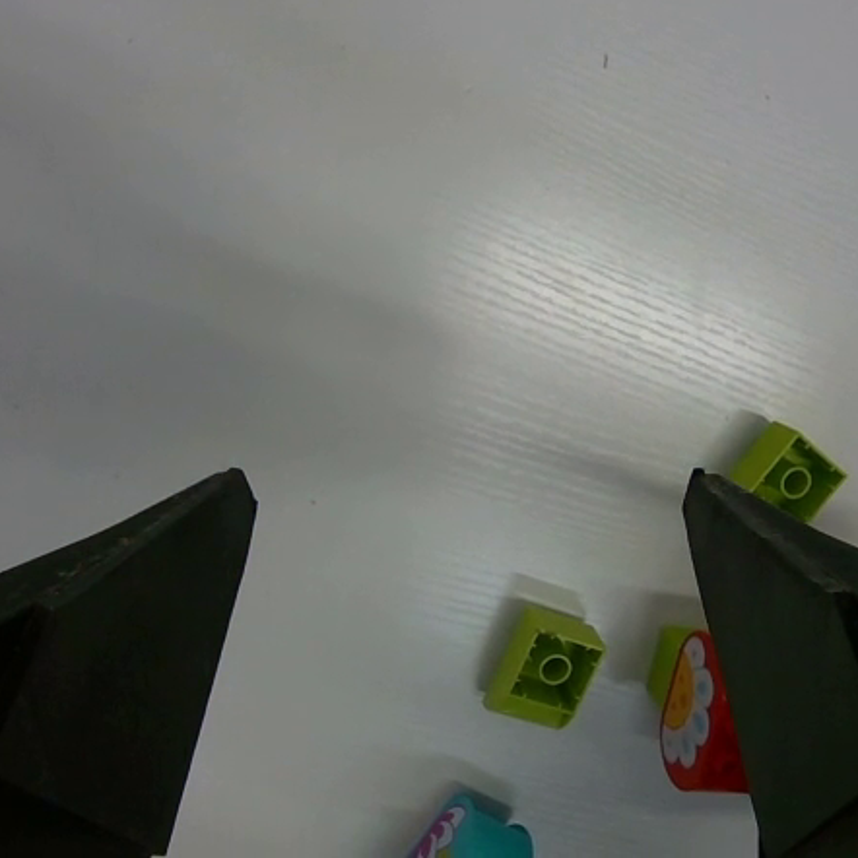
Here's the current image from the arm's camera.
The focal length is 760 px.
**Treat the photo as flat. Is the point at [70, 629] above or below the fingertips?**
In the photo, the point at [70, 629] is below the fingertips.

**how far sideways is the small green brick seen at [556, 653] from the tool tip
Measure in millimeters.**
Looks like 29 millimeters to the right.

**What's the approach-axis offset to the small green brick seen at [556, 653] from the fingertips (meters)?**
Looks like 0.032 meters.

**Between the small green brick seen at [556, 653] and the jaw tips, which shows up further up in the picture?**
In the picture, the jaw tips appear further up.

